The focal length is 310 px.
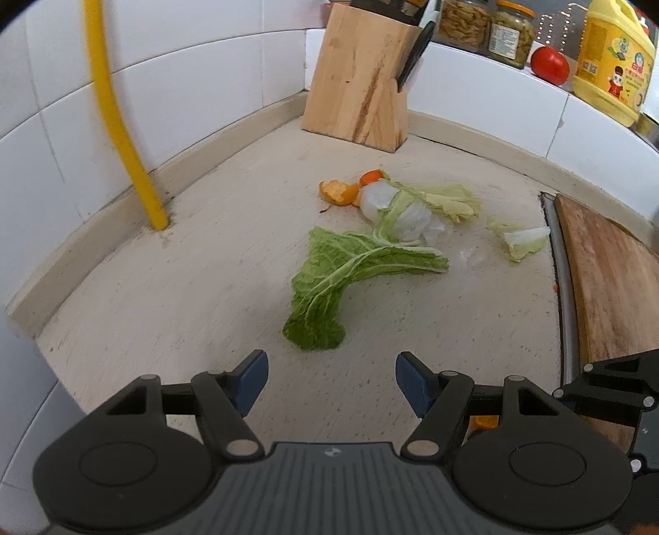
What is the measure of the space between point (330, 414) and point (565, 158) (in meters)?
0.52

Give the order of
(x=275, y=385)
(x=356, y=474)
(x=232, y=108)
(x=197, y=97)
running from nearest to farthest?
(x=356, y=474) → (x=275, y=385) → (x=197, y=97) → (x=232, y=108)

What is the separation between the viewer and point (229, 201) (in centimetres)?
31.0

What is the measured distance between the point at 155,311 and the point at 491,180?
443 millimetres

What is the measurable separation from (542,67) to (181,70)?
0.51 metres

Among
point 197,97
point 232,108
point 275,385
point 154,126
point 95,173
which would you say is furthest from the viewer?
point 232,108

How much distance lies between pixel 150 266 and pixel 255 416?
17.2 cm

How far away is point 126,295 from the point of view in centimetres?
22.3

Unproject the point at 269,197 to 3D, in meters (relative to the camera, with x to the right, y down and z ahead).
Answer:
(-0.066, -0.095, 0.317)

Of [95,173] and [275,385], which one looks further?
[95,173]

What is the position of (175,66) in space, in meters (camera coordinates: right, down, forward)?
(-0.170, -0.239, 0.238)

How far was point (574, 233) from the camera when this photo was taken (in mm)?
280

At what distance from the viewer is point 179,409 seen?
8.6cm

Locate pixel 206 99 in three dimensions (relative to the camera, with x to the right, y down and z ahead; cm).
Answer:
(-15.4, -23.1, 30.6)

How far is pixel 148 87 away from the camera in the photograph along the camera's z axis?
22.4 cm

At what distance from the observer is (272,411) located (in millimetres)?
174

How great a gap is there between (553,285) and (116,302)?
41.7 cm

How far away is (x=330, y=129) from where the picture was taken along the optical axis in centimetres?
41.7

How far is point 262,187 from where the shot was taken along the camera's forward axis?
1.081ft

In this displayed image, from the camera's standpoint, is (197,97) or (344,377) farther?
(197,97)

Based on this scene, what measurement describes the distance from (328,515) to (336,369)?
0.514ft

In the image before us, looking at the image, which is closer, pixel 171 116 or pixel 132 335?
pixel 132 335

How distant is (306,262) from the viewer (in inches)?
9.49
